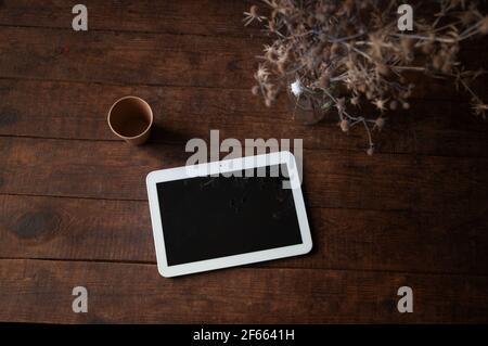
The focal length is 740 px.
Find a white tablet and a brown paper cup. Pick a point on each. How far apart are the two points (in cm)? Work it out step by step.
White tablet: pixel (227, 213), depth ~ 119.4 cm
Brown paper cup: pixel (130, 119), depth ~ 121.2 cm
Offset across the image ~ 21.8 cm
Depth offset = 121.2 - 119.4 = 1.8 cm
Total distance = sqrt(offset across the image**2 + depth offset**2) = sqrt(21.8**2 + 1.8**2) = 21.9 cm
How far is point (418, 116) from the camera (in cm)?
124.5
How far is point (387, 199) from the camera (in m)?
1.215
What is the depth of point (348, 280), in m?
1.189
